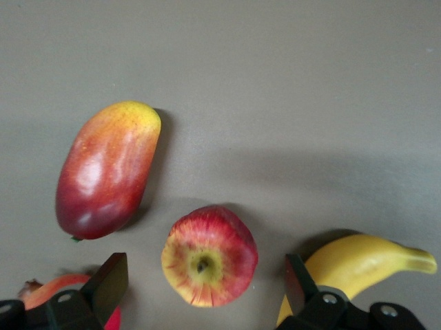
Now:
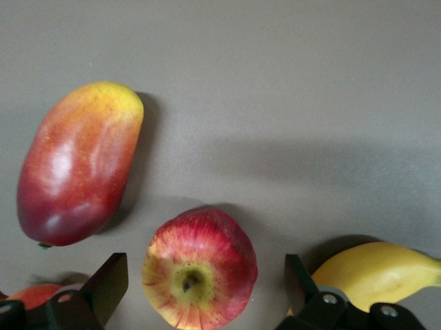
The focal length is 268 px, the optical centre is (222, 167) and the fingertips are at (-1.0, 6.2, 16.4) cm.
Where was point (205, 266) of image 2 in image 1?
[215, 252]
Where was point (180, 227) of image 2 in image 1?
[195, 220]
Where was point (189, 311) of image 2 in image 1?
[202, 289]
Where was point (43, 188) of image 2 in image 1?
[80, 189]
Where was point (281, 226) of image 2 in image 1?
[277, 222]
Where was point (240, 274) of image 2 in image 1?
[244, 258]
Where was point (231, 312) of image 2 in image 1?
[237, 289]
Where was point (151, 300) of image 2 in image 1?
[171, 280]
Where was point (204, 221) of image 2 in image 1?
[214, 215]
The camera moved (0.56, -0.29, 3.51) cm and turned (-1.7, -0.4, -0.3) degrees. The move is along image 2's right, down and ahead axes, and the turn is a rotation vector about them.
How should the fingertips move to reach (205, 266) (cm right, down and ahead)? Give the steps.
Match in image 1: (215, 252)
Lens distortion: small
Without the rotation = (215, 252) rotated by (1.7, 0.4, 0.3) degrees = (217, 243)
Shift in y = 243 - 266 = -23 px
Pixels from centre = 243 - 167 = 76 px
Depth = (focal length * move down - pixels from centre * move ahead) / shift = (268 * (-0.29) - 76 * 3.51) / (-23) = (-77.72 - 266.76) / (-23) = -344.48 / (-23) = 15.0 cm
Right of the camera = (x - centre x) * depth / focal length = (205 - 222) * 15.0 / 268 = -1.0 cm
Down from the camera = (y - centre y) * depth / focal length = (266 - 167) * 15.0 / 268 = 5.5 cm
Offset = (right, down, depth) - fingertips = (-1.0, 5.5, 15.0) - (-1.0, 6.2, 16.4) = (0.0, -0.7, -1.4) cm
Would closing now pinch that exact spot? yes
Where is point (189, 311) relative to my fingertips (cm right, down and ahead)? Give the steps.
Match in image 1: (202, 289)
Lens distortion: small
Without the rotation = (202, 289) rotated by (1.7, 0.4, 0.3) degrees = (204, 279)
Shift in y = 279 - 311 = -32 px
Pixels from centre = 279 - 167 = 112 px
Depth = (focal length * move down - pixels from centre * move ahead) / shift = (268 * (-0.29) - 112 * 3.51) / (-32) = (-77.72 - 393.12) / (-32) = -470.84 / (-32) = 14.7 cm
Right of the camera = (x - centre x) * depth / focal length = (189 - 222) * 14.7 / 268 = -1.8 cm
Down from the camera = (y - centre y) * depth / focal length = (311 - 167) * 14.7 / 268 = 7.9 cm
Offset = (right, down, depth) - fingertips = (-1.8, 7.9, 14.7) - (-1.0, 6.2, 16.4) = (-0.8, 1.7, -1.7) cm
Would closing now pinch that exact spot? maybe
